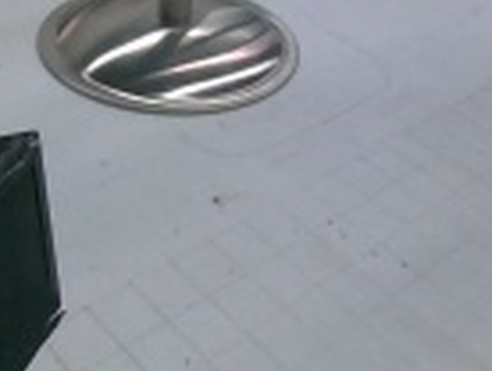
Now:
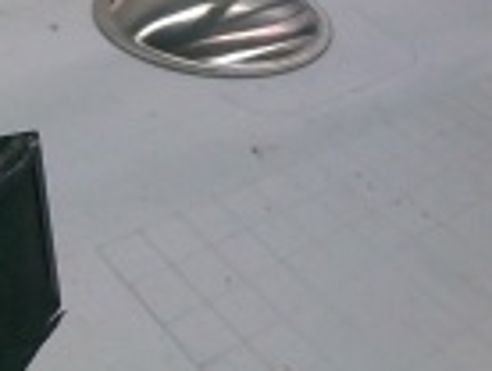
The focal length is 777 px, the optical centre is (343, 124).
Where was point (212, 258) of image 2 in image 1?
[168, 337]
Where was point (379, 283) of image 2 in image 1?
[356, 354]
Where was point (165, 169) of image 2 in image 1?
[116, 230]
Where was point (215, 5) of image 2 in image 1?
[170, 32]
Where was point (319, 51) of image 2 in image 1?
[284, 78]
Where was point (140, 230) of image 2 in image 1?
[88, 306]
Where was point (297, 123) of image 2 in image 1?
[262, 164]
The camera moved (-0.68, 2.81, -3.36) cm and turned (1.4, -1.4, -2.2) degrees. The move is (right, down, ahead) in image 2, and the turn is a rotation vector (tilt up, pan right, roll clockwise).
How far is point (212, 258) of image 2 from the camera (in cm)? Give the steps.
Match in image 1: (168, 337)
Lens distortion: small
Corrected for the turn = (168, 337) rotated by (-1.4, 1.4, 2.2) degrees = (178, 350)
Disparity in y = 350 - 258 = 92 px
Pixels from centre = 350 - 124 = 226 px
Depth = (focal length * move down - pixels from centre * move ahead) / disparity = (777 * 2.81 - 226 * (-3.36)) / 92 = (2183.37 - (-759.36)) / 92 = 2942.73 / 92 = 32.0 cm
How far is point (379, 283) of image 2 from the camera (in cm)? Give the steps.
Match in image 1: (356, 354)
Lens distortion: small
Corrected for the turn = (356, 354) rotated by (-1.4, 1.4, 2.2) degrees = (366, 376)
Disparity in y = 376 - 283 = 93 px
Pixels from centre = 376 - 124 = 252 px
Depth = (focal length * move down - pixels from centre * move ahead) / disparity = (777 * 2.81 - 252 * (-3.36)) / 93 = (2183.37 - (-846.72)) / 93 = 3030.09 / 93 = 32.6 cm
